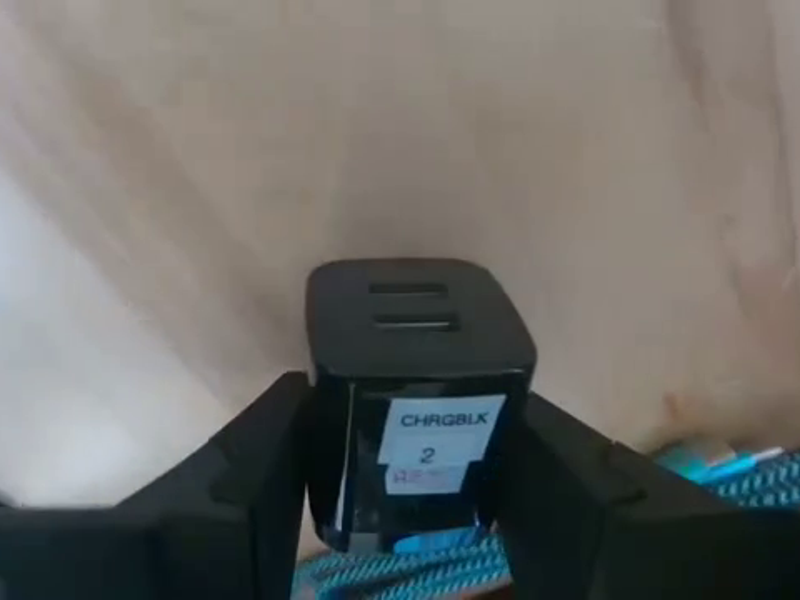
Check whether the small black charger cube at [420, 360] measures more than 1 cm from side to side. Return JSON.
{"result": true}
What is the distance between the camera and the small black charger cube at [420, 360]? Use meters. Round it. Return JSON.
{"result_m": 0.07}
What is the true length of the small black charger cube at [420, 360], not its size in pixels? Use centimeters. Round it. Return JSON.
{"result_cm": 5}
